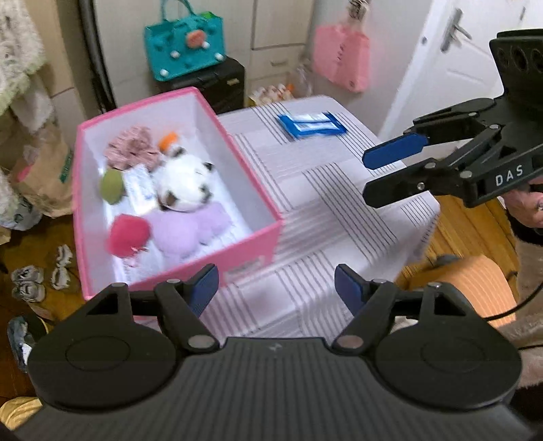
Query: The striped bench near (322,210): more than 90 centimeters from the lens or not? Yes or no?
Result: no
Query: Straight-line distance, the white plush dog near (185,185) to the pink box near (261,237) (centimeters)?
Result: 12.1
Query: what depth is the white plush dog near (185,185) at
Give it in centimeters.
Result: 29.0
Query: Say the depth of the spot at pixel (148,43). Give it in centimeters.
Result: 64.6
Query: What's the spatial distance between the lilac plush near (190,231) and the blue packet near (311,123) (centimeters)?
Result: 32.8
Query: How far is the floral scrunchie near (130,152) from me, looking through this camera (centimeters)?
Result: 35.7
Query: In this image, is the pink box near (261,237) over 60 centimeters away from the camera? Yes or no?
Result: no
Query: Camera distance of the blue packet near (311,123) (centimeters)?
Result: 49.0
